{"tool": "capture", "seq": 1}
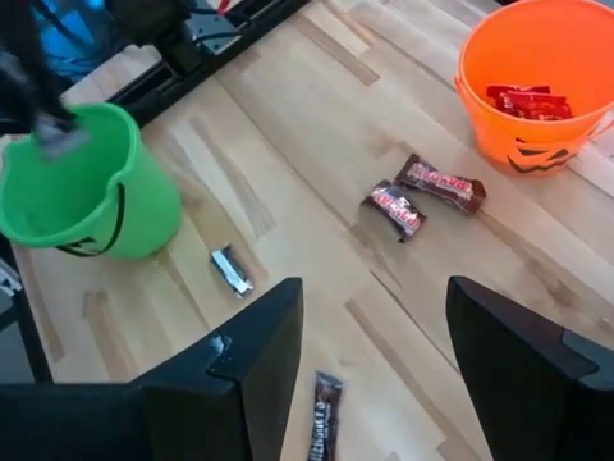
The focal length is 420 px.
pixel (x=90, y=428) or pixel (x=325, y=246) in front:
Pixel (x=90, y=428).
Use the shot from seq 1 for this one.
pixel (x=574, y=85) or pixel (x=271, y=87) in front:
Pixel (x=574, y=85).
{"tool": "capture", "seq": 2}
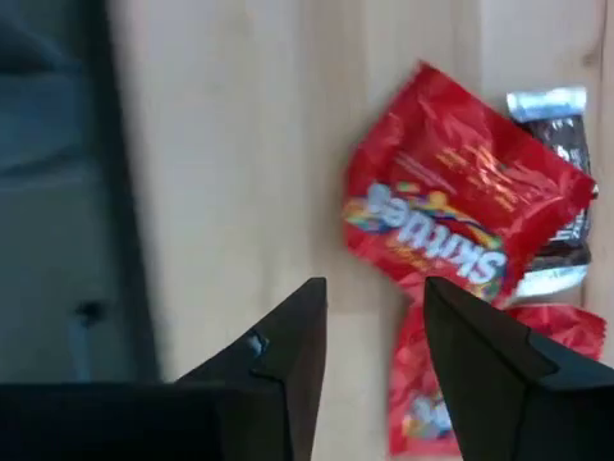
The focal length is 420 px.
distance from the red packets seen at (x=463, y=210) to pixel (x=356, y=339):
7.3 cm.
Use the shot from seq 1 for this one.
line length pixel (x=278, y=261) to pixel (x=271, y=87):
26.1 cm.
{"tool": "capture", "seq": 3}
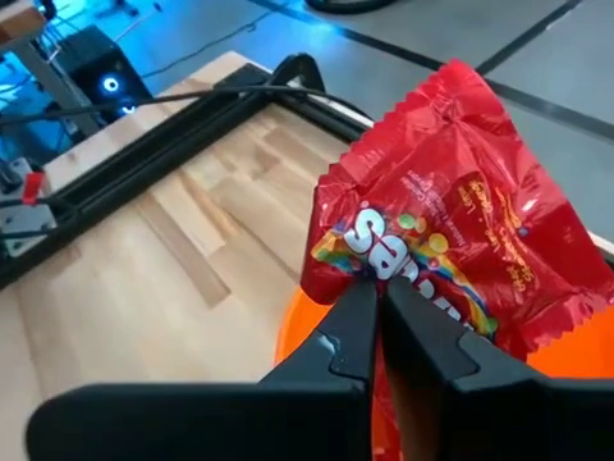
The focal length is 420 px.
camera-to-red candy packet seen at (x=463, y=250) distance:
10.5 cm.
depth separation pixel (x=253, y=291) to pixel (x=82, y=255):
9.8 cm.
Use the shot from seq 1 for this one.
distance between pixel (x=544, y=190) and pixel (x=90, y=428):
46.0 cm.
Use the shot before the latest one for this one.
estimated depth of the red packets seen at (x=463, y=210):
14.7 cm.
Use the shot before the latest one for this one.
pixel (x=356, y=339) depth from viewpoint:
17.9 cm.
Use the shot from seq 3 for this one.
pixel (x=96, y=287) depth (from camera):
41.8 cm.
